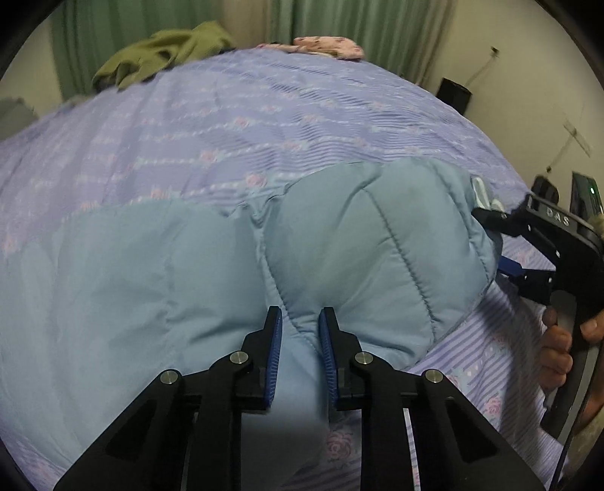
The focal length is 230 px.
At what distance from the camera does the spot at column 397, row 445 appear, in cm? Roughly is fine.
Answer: 4 centimeters.
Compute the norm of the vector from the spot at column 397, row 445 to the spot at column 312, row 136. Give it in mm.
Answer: Around 265 millimeters, point to point.
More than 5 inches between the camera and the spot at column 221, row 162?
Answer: yes
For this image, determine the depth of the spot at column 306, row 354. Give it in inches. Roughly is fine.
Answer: Depth: 5 inches.
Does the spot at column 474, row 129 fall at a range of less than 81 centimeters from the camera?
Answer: yes
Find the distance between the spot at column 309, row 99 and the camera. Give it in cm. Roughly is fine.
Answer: I'd say 29 centimeters.
